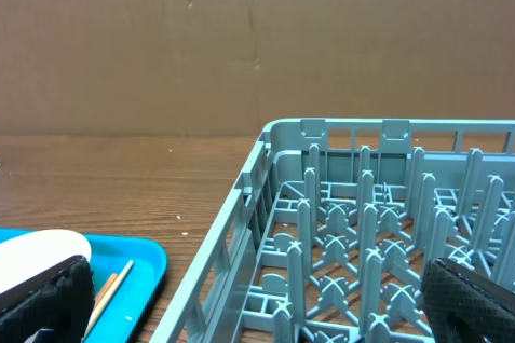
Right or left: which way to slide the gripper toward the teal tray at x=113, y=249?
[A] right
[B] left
[B]

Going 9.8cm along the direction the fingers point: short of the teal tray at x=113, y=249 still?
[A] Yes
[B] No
[A]

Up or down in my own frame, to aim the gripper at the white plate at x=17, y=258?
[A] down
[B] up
[A]

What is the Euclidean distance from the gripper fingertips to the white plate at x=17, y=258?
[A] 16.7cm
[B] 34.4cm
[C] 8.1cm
[B]

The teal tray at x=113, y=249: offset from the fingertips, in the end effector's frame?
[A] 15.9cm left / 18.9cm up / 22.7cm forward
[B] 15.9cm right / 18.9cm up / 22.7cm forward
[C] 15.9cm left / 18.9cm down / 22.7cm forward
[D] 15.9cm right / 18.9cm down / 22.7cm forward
[C]

